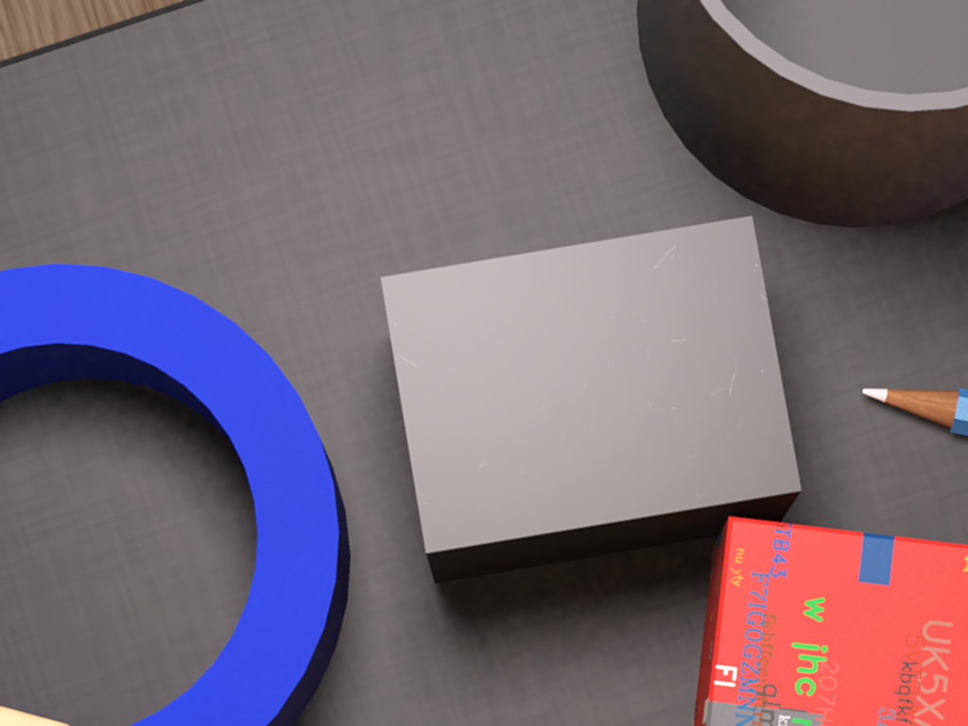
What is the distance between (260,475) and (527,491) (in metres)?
0.054

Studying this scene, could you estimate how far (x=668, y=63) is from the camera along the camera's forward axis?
724mm

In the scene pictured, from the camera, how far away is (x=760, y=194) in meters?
0.753

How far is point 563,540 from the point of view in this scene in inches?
27.86

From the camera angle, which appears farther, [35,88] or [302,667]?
[35,88]

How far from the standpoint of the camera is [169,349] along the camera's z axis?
0.711 m

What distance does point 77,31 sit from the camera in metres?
1.676

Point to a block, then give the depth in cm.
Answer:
(591, 398), 69.2 cm

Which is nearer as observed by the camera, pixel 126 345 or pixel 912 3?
pixel 126 345

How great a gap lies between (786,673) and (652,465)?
0.046m

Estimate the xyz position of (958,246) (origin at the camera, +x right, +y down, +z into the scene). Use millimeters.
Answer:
(97, -24, 761)

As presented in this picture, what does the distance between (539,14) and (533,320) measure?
0.324 feet

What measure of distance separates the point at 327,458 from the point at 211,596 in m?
0.047

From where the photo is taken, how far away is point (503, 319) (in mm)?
695

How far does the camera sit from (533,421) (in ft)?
2.270

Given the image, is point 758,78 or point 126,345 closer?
point 758,78

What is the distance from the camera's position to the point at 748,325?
694 millimetres

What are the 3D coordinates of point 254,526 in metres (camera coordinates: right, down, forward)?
(-0.047, 0.033, 0.755)
